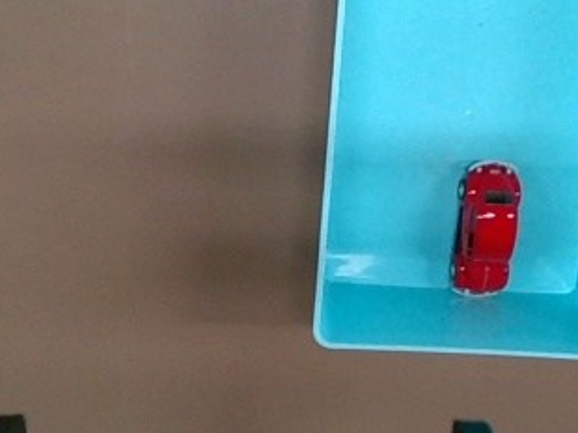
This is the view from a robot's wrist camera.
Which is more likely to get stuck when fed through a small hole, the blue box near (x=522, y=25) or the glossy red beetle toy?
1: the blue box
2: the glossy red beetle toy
1: the blue box
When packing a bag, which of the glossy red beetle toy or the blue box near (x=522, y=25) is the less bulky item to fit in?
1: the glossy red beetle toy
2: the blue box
1: the glossy red beetle toy
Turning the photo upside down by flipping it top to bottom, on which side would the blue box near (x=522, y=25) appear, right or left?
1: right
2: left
1: right
